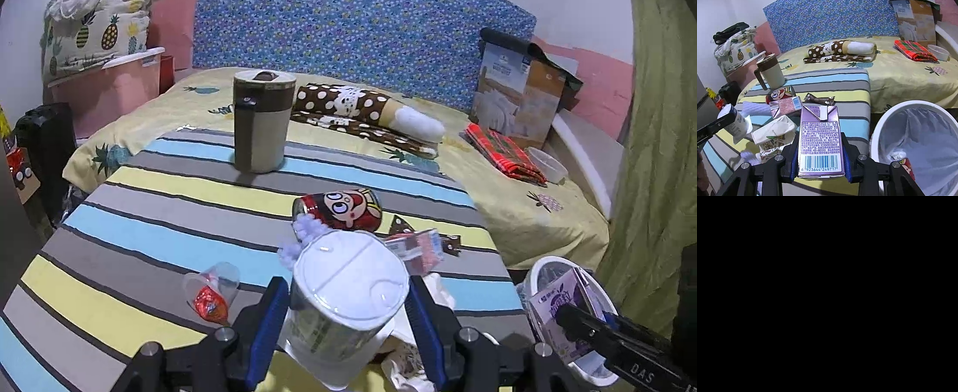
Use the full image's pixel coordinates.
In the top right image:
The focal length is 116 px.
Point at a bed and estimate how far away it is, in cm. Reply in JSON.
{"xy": [915, 77], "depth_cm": 38.7}
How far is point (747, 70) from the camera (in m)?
1.029
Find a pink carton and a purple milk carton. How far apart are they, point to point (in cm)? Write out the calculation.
Pink carton: at (786, 107), depth ~ 23.4 cm
Purple milk carton: at (820, 140), depth ~ 9.6 cm
Offset in the image plane ~ 7.3 cm
Depth offset = 23.4 - 9.6 = 13.8 cm
Total distance = sqrt(offset in the image plane**2 + depth offset**2) = sqrt(7.3**2 + 13.8**2) = 15.6 cm
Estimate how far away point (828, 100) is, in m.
0.285
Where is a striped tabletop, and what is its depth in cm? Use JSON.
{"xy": [840, 88], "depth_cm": 33.2}
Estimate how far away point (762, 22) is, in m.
1.204
